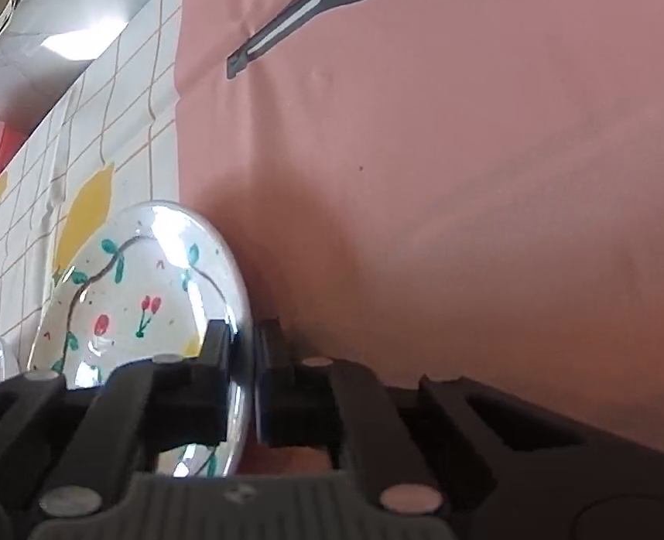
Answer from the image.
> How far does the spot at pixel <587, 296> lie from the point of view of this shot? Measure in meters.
Approx. 0.114 m
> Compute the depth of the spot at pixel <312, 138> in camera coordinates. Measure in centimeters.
Approx. 18.3 cm
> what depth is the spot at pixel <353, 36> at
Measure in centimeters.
Approx. 18.2 cm
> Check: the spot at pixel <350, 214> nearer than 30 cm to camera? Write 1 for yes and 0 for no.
1
